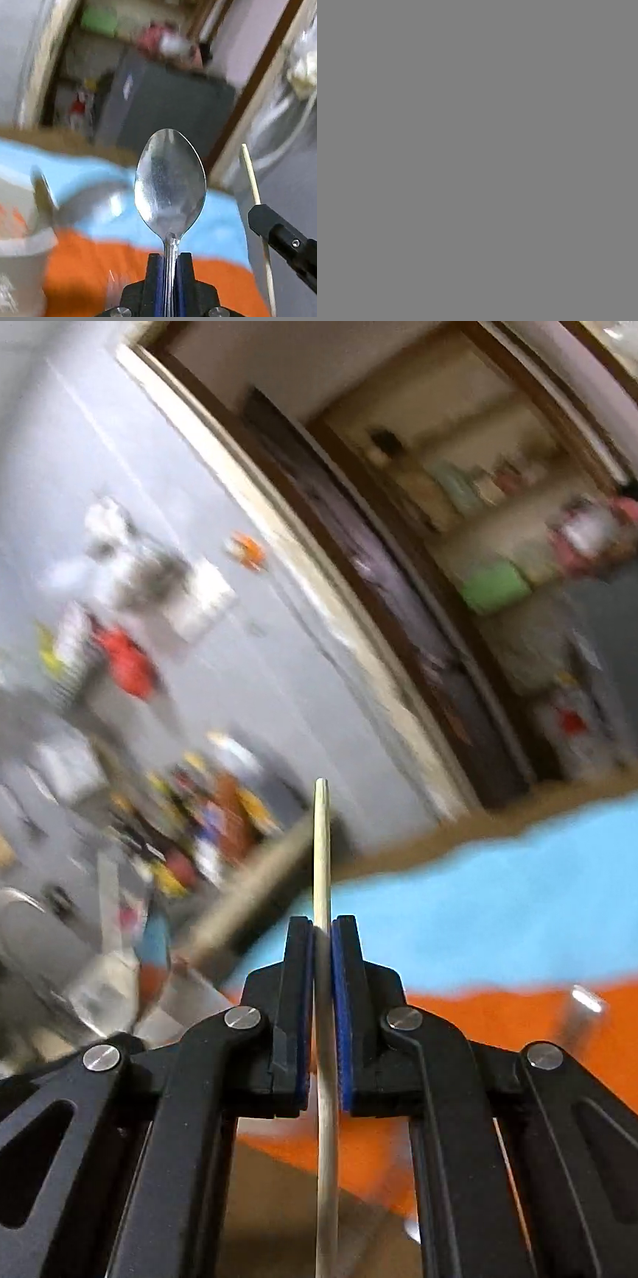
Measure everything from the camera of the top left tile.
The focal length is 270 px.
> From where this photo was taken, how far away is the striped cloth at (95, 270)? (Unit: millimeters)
273
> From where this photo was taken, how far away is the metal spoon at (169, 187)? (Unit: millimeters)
144
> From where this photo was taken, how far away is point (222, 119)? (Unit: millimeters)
1314
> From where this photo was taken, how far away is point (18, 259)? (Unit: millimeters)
130
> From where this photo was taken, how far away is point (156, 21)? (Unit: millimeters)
1853
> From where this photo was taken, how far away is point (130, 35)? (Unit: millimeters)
1841
